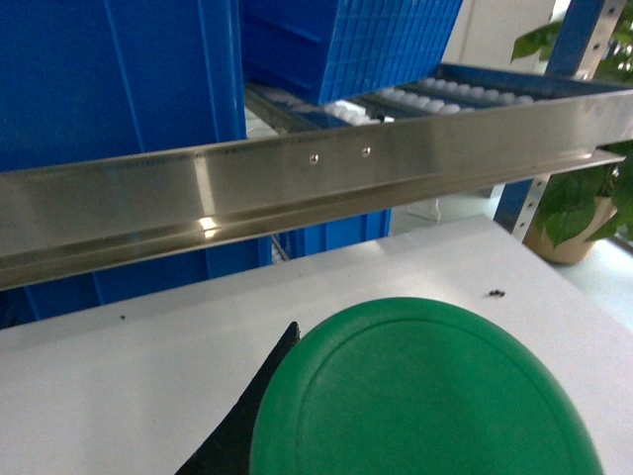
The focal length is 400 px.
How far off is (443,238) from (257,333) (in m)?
0.288

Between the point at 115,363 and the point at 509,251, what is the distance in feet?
1.580

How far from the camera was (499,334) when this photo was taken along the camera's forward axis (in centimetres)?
8.0

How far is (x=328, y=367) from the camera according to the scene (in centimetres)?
8.1

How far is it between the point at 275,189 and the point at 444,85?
56.3 cm

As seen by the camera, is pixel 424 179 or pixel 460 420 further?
pixel 424 179

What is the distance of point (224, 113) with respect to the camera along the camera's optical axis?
36.1 cm

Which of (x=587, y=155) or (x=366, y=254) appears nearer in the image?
(x=366, y=254)

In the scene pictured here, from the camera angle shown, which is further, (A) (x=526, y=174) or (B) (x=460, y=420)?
(A) (x=526, y=174)

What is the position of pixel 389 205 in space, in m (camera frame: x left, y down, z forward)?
(-0.078, -0.042, 0.468)

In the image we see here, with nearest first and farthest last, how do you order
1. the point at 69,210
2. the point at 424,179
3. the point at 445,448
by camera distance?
1. the point at 445,448
2. the point at 69,210
3. the point at 424,179

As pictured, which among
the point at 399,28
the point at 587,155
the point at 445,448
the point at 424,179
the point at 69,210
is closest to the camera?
the point at 445,448

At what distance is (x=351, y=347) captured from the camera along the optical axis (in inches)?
3.19

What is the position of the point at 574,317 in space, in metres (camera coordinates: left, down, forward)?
(-0.281, 0.086, 0.442)

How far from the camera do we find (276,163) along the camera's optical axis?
1.222ft

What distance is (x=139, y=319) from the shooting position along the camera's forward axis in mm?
417

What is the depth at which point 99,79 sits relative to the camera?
307 mm

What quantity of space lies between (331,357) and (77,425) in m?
0.348

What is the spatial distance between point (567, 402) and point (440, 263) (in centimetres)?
44.1

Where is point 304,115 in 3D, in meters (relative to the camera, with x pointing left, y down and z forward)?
(0.023, -0.153, 0.484)

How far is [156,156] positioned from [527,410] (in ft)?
1.045

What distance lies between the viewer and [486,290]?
0.472 m

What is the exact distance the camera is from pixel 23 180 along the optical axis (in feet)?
0.967
